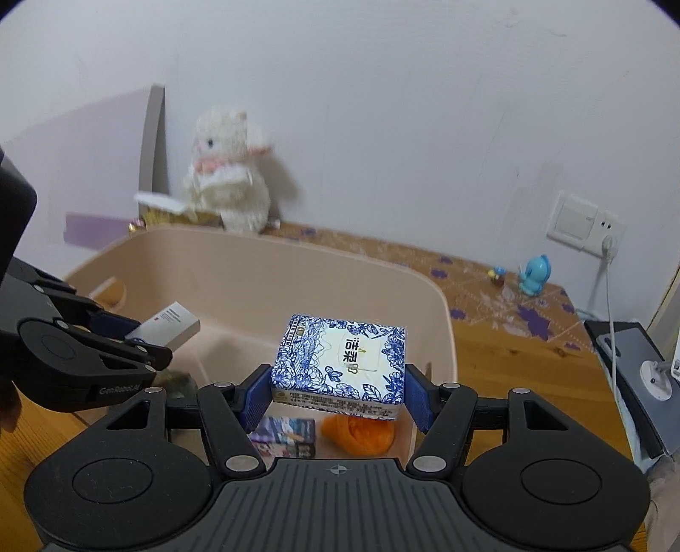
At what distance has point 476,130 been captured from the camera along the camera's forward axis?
422 mm

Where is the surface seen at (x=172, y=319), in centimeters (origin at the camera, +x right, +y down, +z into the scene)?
(-13.4, 1.7, 23.0)

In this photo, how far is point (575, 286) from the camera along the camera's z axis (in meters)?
0.509

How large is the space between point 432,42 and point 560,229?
1.269 ft

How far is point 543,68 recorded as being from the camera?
0.324m

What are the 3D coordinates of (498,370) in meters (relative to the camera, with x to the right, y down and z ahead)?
(0.183, 0.083, 0.325)

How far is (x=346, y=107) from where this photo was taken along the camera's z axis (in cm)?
45.5

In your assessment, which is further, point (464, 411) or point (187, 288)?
point (187, 288)

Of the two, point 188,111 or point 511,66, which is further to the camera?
point 188,111

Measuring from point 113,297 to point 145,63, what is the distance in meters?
0.586

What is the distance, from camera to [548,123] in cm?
37.5

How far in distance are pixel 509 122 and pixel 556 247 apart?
0.796 feet

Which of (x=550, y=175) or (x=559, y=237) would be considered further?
(x=559, y=237)

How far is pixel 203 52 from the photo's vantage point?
0.429 m

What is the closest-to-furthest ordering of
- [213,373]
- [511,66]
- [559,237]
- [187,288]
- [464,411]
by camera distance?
[464,411] → [213,373] → [187,288] → [511,66] → [559,237]

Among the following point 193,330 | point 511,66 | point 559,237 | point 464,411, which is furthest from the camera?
point 559,237

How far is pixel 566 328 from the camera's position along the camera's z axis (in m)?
0.402

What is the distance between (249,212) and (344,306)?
30.5 cm

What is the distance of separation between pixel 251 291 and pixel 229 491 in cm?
26.1

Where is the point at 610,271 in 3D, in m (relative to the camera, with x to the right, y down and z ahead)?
(0.550, -0.054, 0.466)

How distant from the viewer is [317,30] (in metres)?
0.383

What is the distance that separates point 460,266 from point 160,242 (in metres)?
0.456

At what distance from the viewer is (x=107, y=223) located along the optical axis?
1.900 feet
